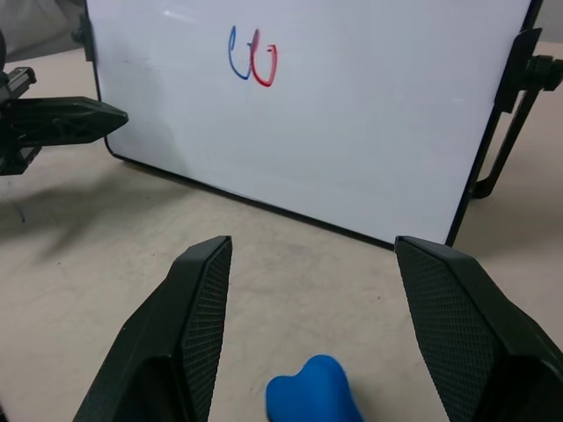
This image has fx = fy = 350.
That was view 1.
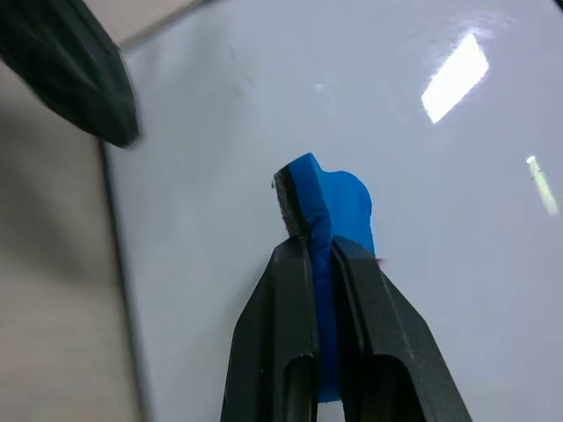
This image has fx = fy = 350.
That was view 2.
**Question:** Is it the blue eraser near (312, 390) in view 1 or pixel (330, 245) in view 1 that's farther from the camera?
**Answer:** pixel (330, 245) in view 1

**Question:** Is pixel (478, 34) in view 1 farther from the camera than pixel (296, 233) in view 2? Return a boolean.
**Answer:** true

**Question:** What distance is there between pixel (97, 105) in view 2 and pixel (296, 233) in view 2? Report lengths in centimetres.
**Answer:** approximately 7.8 cm

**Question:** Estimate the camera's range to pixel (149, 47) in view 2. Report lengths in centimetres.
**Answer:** approximately 19.4 cm

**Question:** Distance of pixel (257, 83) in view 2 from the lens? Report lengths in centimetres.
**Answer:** approximately 16.7 cm

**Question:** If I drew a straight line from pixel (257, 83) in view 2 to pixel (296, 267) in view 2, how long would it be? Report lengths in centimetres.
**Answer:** approximately 11.9 cm

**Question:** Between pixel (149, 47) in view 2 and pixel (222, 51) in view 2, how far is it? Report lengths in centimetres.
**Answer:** approximately 4.7 cm

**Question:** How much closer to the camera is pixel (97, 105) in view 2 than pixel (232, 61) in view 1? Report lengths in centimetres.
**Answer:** 11.0 cm

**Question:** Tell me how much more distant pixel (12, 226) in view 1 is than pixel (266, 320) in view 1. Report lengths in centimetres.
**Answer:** approximately 7.1 cm

